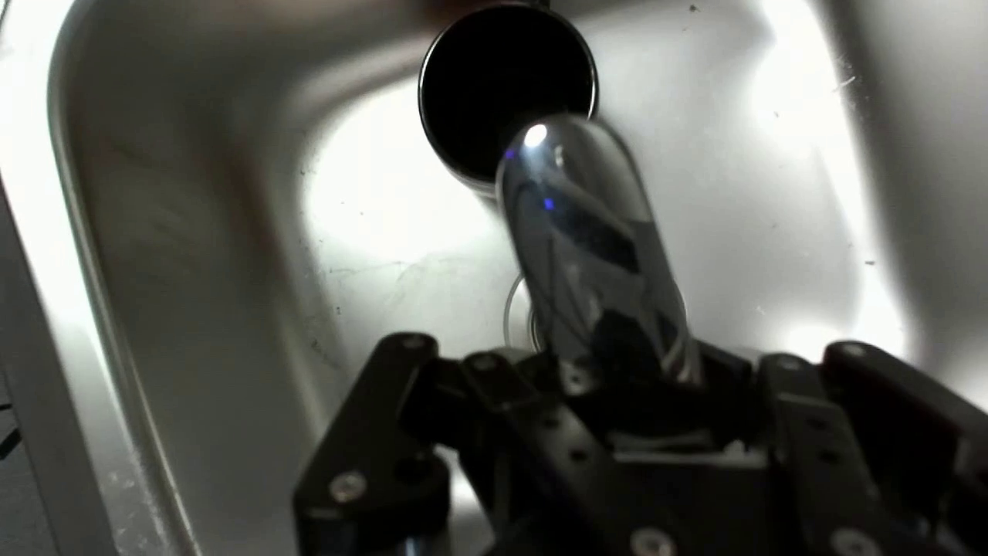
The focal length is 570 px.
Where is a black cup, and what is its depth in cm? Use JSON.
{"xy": [506, 86], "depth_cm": 27.9}
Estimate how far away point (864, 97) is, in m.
0.344
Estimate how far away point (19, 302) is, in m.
0.240
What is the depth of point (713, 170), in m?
0.369
